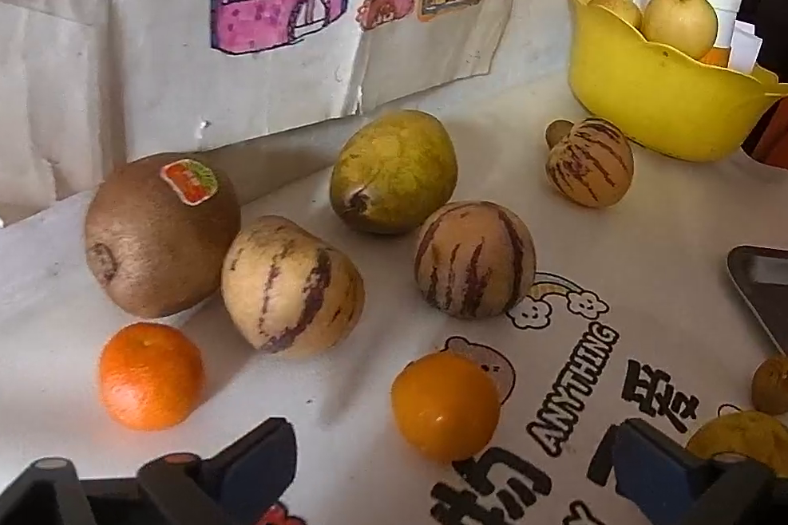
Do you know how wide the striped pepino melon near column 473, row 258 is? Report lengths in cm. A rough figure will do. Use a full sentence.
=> The width of the striped pepino melon near column 473, row 258 is 5 cm.
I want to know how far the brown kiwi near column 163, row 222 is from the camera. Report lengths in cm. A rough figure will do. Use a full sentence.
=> The camera sees the brown kiwi near column 163, row 222 at a depth of 17 cm.
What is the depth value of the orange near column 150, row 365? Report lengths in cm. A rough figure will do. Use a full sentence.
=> The orange near column 150, row 365 lies at roughly 15 cm from the camera.
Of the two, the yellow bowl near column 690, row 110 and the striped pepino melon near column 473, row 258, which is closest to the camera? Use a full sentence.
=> Comparing the yellow bowl near column 690, row 110 with the striped pepino melon near column 473, row 258, the nearer to the camera is the striped pepino melon.
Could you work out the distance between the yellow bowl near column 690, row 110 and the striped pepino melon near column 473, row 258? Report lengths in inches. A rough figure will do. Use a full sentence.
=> In the real scene, the yellow bowl near column 690, row 110 and the striped pepino melon near column 473, row 258 are separated by 11 in, point to point.
